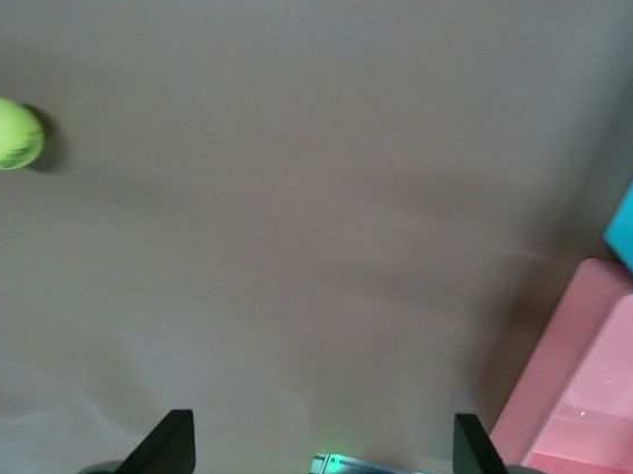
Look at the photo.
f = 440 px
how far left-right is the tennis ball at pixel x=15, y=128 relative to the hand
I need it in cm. left 30.0
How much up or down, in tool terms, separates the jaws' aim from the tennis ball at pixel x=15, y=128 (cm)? up 15.3
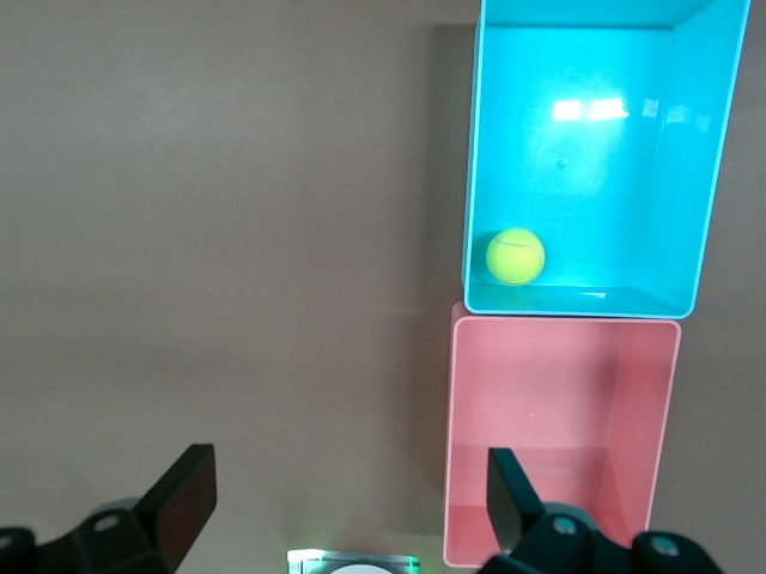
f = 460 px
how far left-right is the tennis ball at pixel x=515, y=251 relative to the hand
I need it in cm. right 15.8
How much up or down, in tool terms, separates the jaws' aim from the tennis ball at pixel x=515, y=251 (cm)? up 6.0
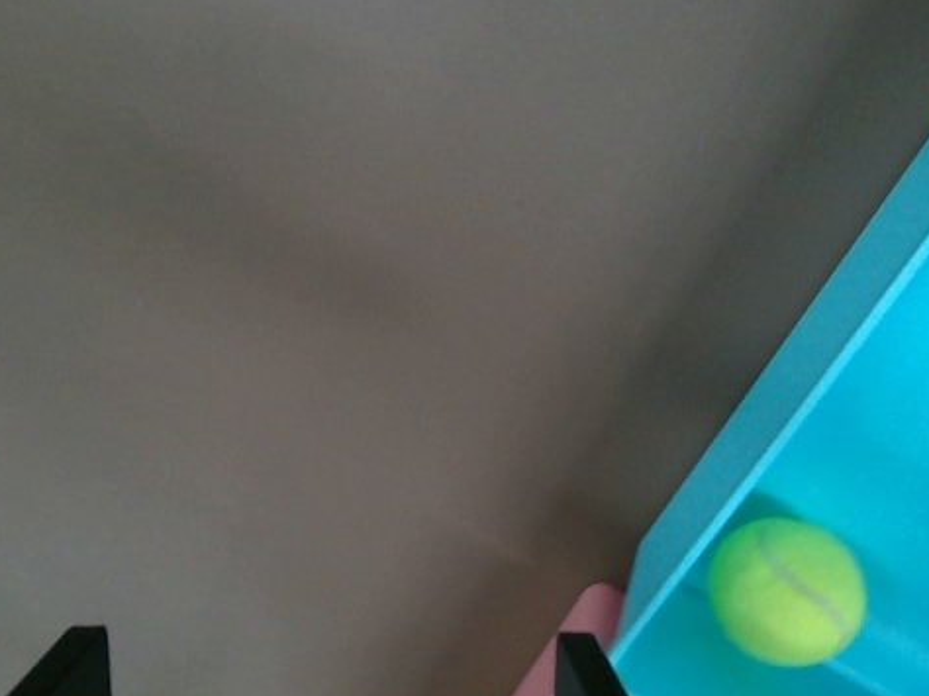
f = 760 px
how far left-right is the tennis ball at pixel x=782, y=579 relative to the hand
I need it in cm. right 19.2
